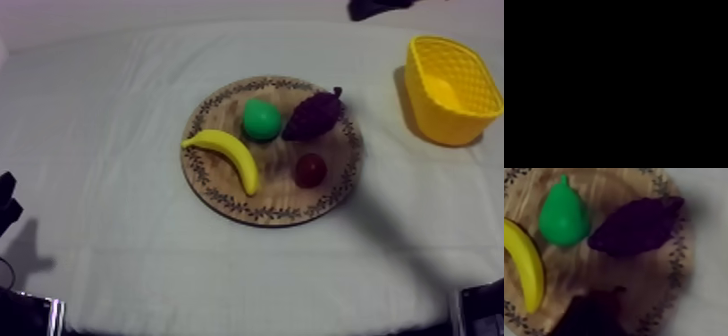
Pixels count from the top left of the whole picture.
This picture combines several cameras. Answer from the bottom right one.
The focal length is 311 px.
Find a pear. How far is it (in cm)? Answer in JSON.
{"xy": [564, 214], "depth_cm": 37.9}
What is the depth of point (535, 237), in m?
0.431
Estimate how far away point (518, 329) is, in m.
0.413
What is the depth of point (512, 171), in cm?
43.9
